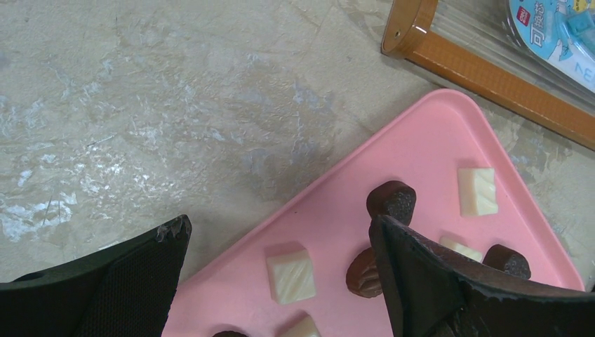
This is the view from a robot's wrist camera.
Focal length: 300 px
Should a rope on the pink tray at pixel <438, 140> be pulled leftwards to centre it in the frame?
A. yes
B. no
A. yes
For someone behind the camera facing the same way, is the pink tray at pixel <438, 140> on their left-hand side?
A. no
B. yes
A. no
